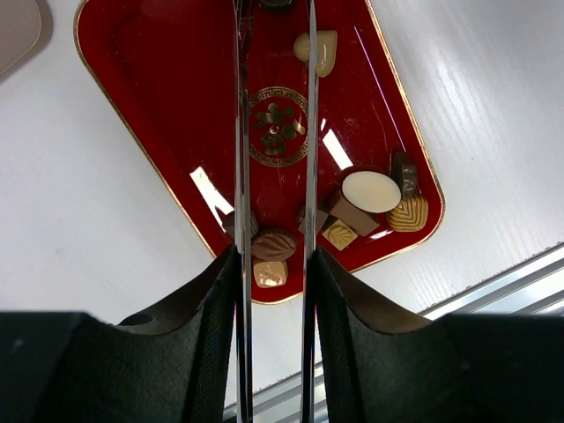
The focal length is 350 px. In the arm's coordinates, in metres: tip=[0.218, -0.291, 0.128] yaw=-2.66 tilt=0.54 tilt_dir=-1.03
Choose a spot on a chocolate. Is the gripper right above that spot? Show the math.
Chocolate: pixel (370, 190)
Going straight down, the gripper lands at: (281, 186)
Error right in the picture: about 0.062 m
Error up in the picture: about 0.002 m
Picture right, in the arm's axes = (cos(yaw), sin(yaw)) = (cos(-2.66), sin(-2.66)) = (-0.886, -0.463)
Picture up, in the arm's axes = (-sin(yaw), cos(yaw)) = (0.463, -0.886)
Move = error right * picture right + error up * picture up = 0.062 * (-0.886, -0.463) + 0.002 * (0.463, -0.886) = (-0.054, -0.030) m
Target = tip + move = (0.218, -0.291) + (-0.054, -0.030) = (0.164, -0.321) m
Distance to move = sqrt((-0.054)^2 + (-0.030)^2) = 0.062 m
Lined up (within 0.02 m)? 0.062 >= 0.02, so no
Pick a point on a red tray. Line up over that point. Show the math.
Red tray: pixel (132, 88)
Going straight down, the gripper lands at: (281, 186)
Error right in the picture: about -0.101 m
Error up in the picture: about 0.068 m
Picture right, in the arm's axes = (cos(yaw), sin(yaw)) = (cos(-2.66), sin(-2.66)) = (-0.886, -0.463)
Picture up, in the arm's axes = (-sin(yaw), cos(yaw)) = (0.463, -0.886)
Move = error right * picture right + error up * picture up = -0.101 * (-0.886, -0.463) + 0.068 * (0.463, -0.886) = (0.121, -0.013) m
Target = tip + move = (0.218, -0.291) + (0.121, -0.013) = (0.339, -0.304) m
Distance to move = sqrt(0.121^2 + (-0.013)^2) = 0.122 m
Lined up before the move (within 0.02 m)? 0.122 >= 0.02, so no
